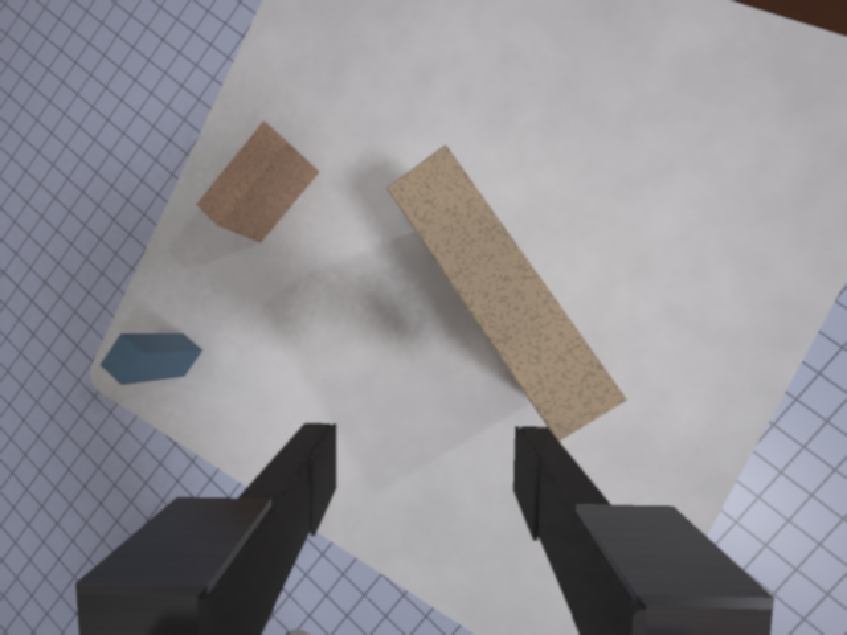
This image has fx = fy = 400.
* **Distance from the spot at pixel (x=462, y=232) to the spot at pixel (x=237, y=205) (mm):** 152
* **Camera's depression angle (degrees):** 80
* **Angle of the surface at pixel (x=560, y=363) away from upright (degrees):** 90
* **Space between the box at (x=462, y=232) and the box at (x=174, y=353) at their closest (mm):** 177
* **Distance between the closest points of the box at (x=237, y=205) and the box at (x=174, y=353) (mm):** 87
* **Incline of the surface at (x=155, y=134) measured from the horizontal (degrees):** 0
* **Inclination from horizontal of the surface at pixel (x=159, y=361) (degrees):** 90
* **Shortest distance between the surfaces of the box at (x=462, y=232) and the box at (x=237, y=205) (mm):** 89
